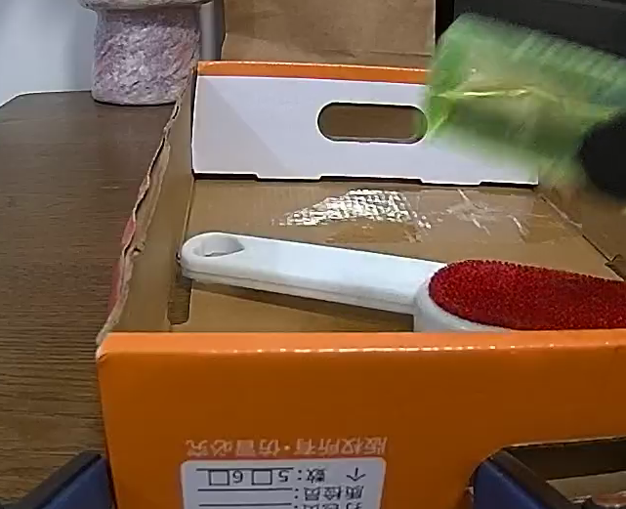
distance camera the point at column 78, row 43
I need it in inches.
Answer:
29.4
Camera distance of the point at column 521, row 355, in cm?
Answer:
13.9
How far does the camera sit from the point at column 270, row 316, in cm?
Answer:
29.2
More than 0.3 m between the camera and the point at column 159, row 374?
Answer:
Nope.
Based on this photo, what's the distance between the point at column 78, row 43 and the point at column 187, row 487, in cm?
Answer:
70.0
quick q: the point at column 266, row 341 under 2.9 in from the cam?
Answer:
Nope.
